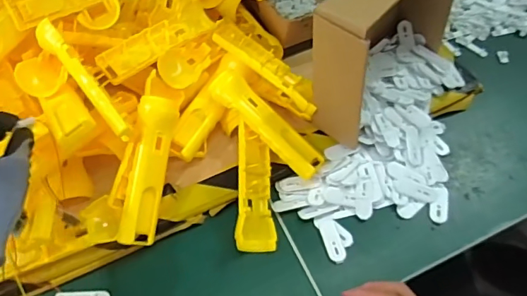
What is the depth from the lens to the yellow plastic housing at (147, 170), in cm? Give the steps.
Opposite edges: (160, 97), (135, 244)
Actual size parallel to the image plane ≈ 16.8 cm
Apparent size = sqrt((160 - 135)^2 + (244 - 97)^2) = 149 px
Focal length ≈ 450 px
Distance from the camera = focal length * actual size / apparent size = 450 * 16.8 / 149 = 50.7 cm
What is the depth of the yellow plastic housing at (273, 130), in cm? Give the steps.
Opposite edges: (216, 79), (315, 171)
Actual size parallel to the image plane ≈ 16.2 cm
Apparent size = sqrt((315 - 216)^2 + (171 - 79)^2) = 135 px
Distance from the camera = focal length * actual size / apparent size = 450 * 16.2 / 135 = 54.0 cm
